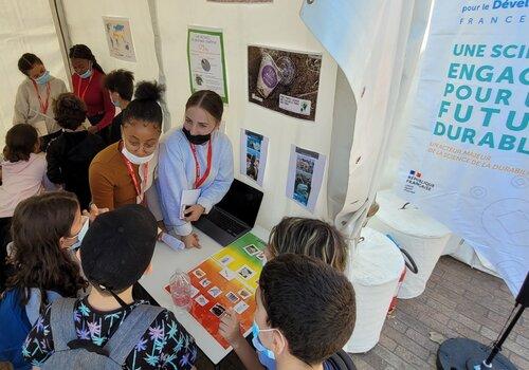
What is the depth value of the black baseball cap seen at (119, 247)?
A) 0.8 metres B) 0.2 metres C) 1.6 metres D) 0.4 metres
A
From the camera, how far is the laptop keyboard seen at (225, 223)?
A) 1.6 metres B) 1.0 metres
A
what is the distance from camera to the laptop seen at (232, 214) minus the distance to the surface at (279, 69)
Roughly is fine.
0.4 metres
Depth comparison between the blue surgical mask seen at (260, 344) and the surface at (262, 119): which is farther?
A) the surface at (262, 119) B) the blue surgical mask seen at (260, 344)
A
What is the true 3D distance from the black baseball cap seen at (119, 247) to the laptop keyboard seen at (225, 223)?
A) 1.7 metres B) 0.8 metres C) 0.4 metres D) 0.2 metres
B
Give me the direct distance from the blue surgical mask seen at (260, 344) to the surface at (286, 233).
A) 0.5 metres B) 0.3 metres
B
